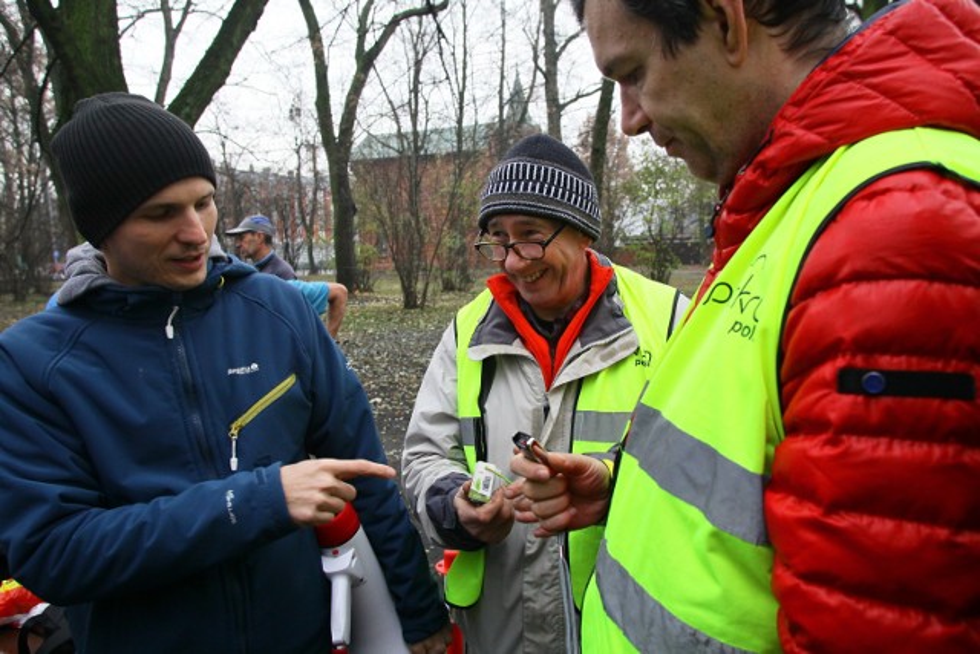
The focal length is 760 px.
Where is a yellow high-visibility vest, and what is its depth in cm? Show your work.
Location: (590, 415)
Endpoints: (458, 605), (642, 277)
Size in pixels = √((642 - 458)² + (605 - 277)²) = 376 px
Physical size ≈ 58.1 cm
Depth = focal length × physical size / size in pixels = 760 × 58.1 / 376 = 117.4 cm
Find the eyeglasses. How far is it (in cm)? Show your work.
Location: (516, 247)
Endpoints: (480, 253), (561, 232)
Size in pixels = √((561 - 480)² + (253 - 232)²) = 84 px
Physical size ≈ 13.8 cm
Depth = focal length × physical size / size in pixels = 760 × 13.8 / 84 = 124.9 cm
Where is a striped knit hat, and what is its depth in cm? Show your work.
Location: (123, 158)
Endpoints: (66, 189), (187, 124)
Size in pixels = √((187 - 66)² + (189 - 124)²) = 137 px
Physical size ≈ 18.2 cm
Depth = focal length × physical size / size in pixels = 760 × 18.2 / 137 = 101.0 cm
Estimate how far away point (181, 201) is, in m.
1.044
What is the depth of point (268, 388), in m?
1.067
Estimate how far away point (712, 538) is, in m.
0.628
